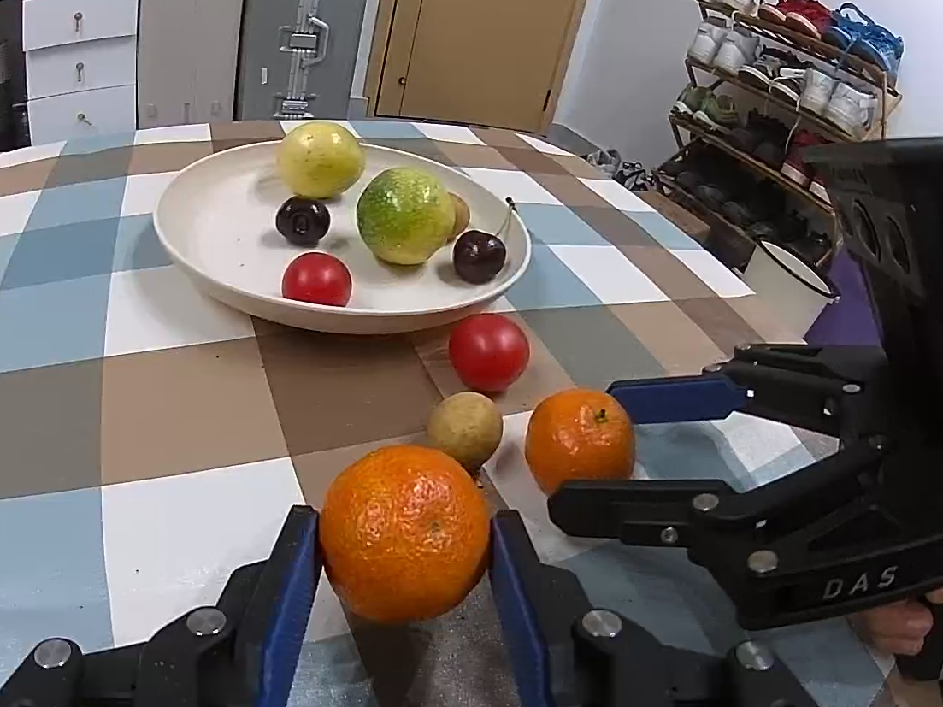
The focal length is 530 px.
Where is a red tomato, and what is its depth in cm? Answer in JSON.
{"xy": [486, 349], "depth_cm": 19.7}
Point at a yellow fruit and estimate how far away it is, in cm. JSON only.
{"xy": [462, 426], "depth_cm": 16.9}
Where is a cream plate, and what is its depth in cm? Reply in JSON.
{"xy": [215, 214], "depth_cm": 27.2}
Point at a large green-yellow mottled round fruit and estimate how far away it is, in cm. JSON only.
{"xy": [406, 214], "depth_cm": 23.1}
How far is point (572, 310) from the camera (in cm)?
27.5
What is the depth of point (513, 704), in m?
0.125
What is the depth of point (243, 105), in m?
1.336
